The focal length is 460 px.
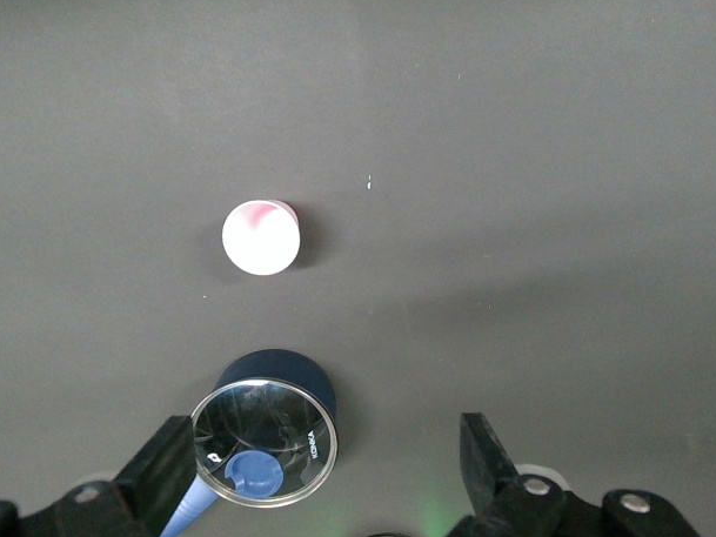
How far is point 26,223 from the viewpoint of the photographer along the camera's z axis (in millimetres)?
528

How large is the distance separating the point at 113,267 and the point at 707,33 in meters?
0.71

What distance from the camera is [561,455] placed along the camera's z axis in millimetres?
627

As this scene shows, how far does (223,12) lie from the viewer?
46.9 cm

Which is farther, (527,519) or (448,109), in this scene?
(448,109)

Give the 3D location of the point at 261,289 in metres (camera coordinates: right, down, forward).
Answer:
(-0.117, 0.026, 0.555)

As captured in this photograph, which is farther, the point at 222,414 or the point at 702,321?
the point at 702,321

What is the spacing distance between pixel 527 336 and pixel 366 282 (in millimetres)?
217

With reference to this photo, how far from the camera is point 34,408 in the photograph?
596mm

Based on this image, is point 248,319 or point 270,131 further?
point 248,319

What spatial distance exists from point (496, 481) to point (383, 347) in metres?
0.47

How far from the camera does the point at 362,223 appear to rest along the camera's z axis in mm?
534

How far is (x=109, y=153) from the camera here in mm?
507

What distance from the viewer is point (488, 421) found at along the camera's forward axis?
2.003 ft

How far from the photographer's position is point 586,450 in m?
0.63

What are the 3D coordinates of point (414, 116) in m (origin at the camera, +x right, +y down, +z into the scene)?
(0.062, -0.167, 0.501)

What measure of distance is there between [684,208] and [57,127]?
2.373 feet
